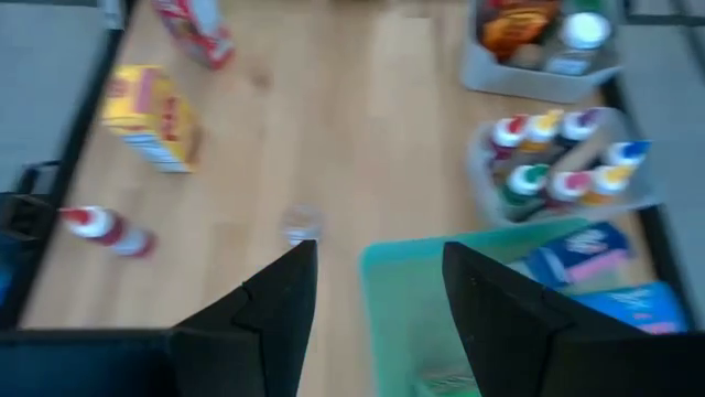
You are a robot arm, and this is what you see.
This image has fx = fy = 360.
**Question:** Left or right: which way must the jaws travel to line up with the green tray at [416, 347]?
**Answer:** right

**Question:** Estimate how far from the lens the green tray is.
**Answer:** approx. 38.5 centimetres

**Question:** which way in the cam pic up or down so the jaws face the green tray
**Answer:** down

